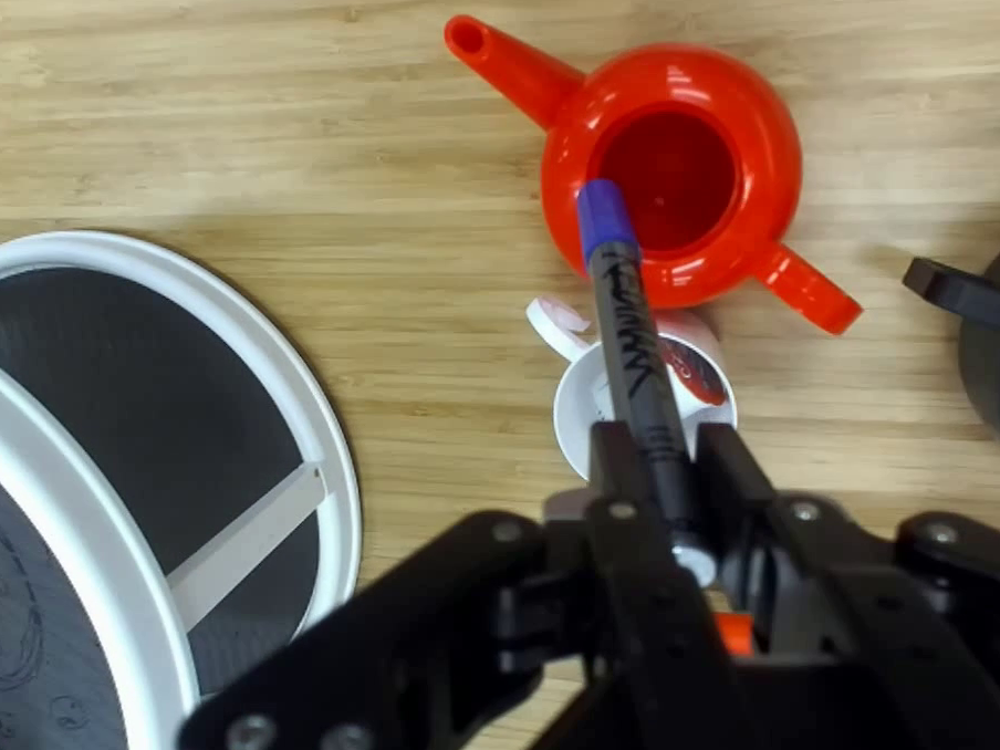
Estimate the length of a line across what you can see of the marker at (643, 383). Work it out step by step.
Actual size ~ 1.3 cm
Opposite edges: (611, 392), (668, 378)
Size in the image = sqrt((668 - 611)**2 + (392 - 378)**2) = 59 px
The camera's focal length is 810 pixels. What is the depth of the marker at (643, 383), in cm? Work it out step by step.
Distance from the camera = focal length * actual size / size in the image = 810 * 1.3 / 59 = 17.8 cm
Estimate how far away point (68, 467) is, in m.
0.288
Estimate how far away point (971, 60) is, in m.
0.337
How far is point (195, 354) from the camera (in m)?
0.441
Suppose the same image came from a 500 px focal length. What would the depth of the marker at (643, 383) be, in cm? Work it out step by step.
Distance from the camera = focal length * actual size / size in the image = 500 * 1.3 / 59 = 11.0 cm
